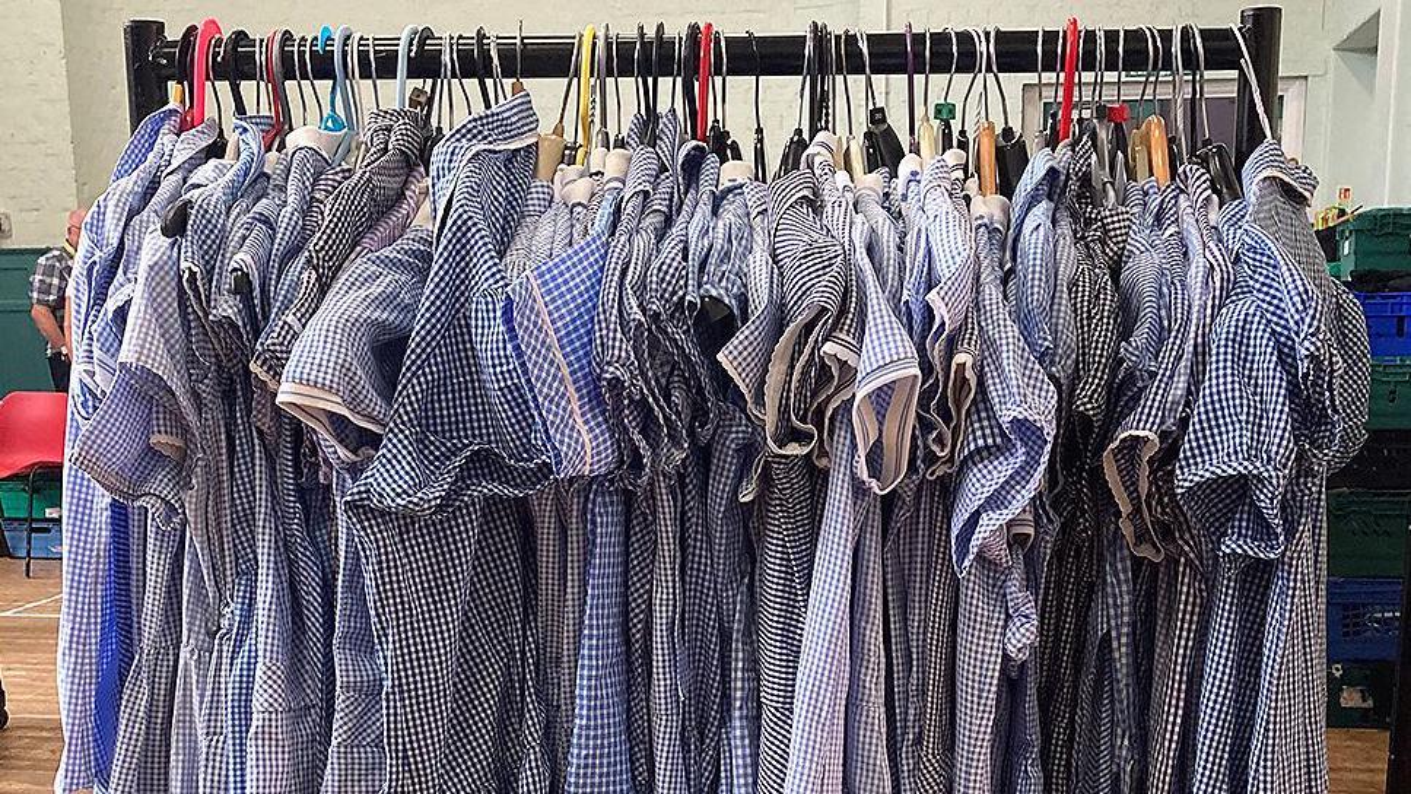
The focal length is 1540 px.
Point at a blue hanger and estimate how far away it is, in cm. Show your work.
Location: (334, 88)
Edges: (327, 25), (334, 132)
Size in pixels = sqrt((334 - 327)**2 + (132 - 25)**2) = 107 px
Physical size ~ 13.2 cm
Depth = focal length * physical size / size in pixels = 1540 * 13.2 / 107 = 190.0 cm
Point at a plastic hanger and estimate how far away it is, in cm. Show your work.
Location: (1100, 132)
Edges: (1098, 28), (1103, 206)
Size in pixels = sqrt((1103 - 1098)**2 + (206 - 28)**2) = 178 px
Physical size ~ 21.5 cm
Depth = focal length * physical size / size in pixels = 1540 * 21.5 / 178 = 186.0 cm
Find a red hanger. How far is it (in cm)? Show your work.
Location: (1068, 79)
Edges: (1064, 139), (1074, 16)
Size in pixels = sqrt((1074 - 1064)**2 + (139 - 16)**2) = 123 px
Physical size ~ 15.0 cm
Depth = focal length * physical size / size in pixels = 1540 * 15.0 / 123 = 187.8 cm
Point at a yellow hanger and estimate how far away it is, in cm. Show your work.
Location: (585, 94)
Edges: (582, 164), (588, 25)
Size in pixels = sqrt((588 - 582)**2 + (164 - 25)**2) = 139 px
Physical size ~ 16.9 cm
Depth = focal length * physical size / size in pixels = 1540 * 16.9 / 139 = 187.2 cm
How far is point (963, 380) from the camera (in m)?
1.580
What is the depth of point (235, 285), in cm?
164.9
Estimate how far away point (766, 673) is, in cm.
165.2
